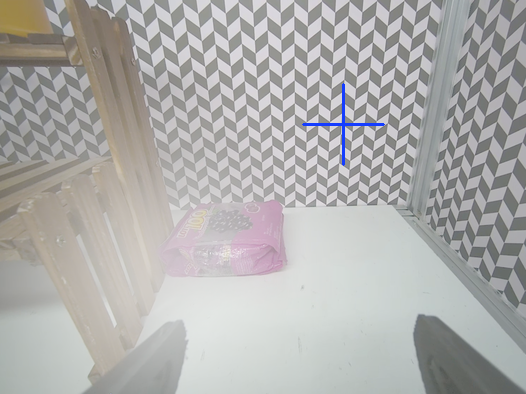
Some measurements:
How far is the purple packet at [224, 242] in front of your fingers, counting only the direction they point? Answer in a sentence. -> Along the tool axis, the purple packet at [224, 242] sits beyond the tool tip by 7.7 in.
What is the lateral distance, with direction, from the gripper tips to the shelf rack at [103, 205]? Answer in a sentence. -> Laterally, the shelf rack at [103, 205] lies away from the gripper tips by 6.9 in to the left.
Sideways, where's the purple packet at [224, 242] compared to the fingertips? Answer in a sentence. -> The side offset from the fingertips to the purple packet at [224, 242] works out to 3.3 in to the left.
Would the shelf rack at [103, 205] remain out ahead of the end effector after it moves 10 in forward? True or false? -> false
